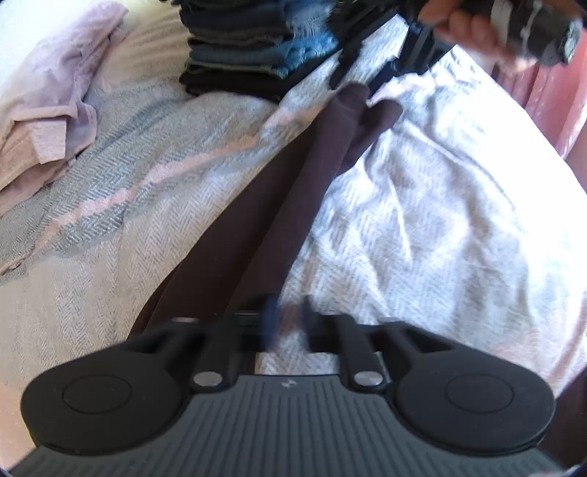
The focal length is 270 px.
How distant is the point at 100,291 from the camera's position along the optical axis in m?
0.23

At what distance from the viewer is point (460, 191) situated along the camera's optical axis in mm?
173

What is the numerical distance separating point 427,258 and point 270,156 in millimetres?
151

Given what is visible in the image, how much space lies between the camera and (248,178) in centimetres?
22.5

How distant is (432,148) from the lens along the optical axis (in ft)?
0.64

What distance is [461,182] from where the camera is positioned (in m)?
0.17

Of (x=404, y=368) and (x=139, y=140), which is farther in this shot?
(x=139, y=140)

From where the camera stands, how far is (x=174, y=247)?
216 mm

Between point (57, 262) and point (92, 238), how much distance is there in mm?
86

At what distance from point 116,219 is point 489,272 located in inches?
13.84

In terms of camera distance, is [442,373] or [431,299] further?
[431,299]

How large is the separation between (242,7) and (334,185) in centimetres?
24.5

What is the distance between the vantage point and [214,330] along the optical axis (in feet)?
0.28

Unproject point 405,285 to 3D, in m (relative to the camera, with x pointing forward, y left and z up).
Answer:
(0.158, -0.072, -0.032)

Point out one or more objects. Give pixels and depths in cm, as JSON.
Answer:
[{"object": "blanket", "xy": [422, 228], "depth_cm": 17.1}, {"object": "brown garment", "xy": [279, 191], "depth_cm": 19.9}]

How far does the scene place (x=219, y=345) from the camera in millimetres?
76

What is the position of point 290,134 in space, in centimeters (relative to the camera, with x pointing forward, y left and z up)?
(24.0, -0.1, 9.1)
